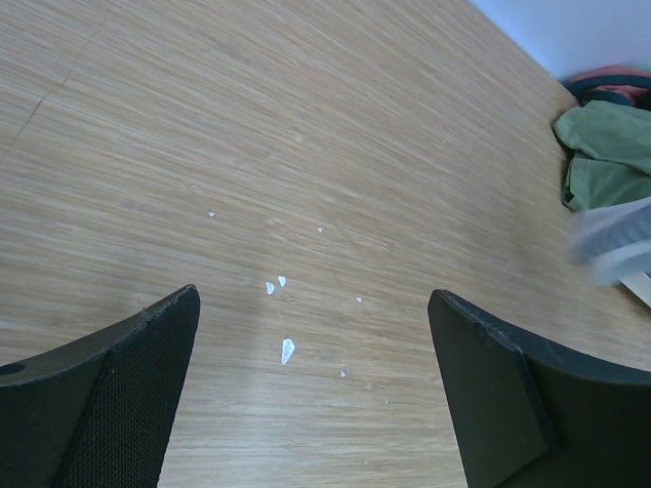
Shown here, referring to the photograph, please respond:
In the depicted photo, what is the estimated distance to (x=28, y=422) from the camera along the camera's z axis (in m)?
0.061

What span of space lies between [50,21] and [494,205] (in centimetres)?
41.1

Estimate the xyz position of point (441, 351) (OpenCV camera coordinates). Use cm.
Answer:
(3.9, 3.6, 13.4)

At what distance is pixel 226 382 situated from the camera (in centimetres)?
22.9

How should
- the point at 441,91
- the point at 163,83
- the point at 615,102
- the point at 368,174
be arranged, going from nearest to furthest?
the point at 163,83 → the point at 368,174 → the point at 441,91 → the point at 615,102

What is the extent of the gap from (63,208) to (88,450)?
16.5cm

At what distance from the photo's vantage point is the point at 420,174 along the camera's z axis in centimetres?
37.9

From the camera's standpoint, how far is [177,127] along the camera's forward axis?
0.823 feet

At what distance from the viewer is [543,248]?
0.481 m

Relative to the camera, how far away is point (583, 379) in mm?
64

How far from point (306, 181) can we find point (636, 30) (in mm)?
617

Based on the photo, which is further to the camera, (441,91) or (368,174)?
(441,91)

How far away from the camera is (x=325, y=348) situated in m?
0.273

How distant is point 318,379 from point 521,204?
1.135ft

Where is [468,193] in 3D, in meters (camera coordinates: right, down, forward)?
(0.147, -0.052, 0.416)

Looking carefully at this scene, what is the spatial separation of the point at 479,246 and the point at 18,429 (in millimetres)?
400

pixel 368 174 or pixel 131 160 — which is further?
pixel 368 174

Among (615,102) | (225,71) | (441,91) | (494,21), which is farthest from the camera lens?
(615,102)

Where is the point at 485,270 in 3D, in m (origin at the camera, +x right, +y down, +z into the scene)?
(0.160, 0.026, 0.400)

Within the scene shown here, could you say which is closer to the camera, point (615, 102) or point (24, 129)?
point (24, 129)

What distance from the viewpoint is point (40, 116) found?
0.208 metres

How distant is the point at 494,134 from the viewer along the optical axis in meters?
0.479

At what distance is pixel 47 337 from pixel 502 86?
21.83 inches
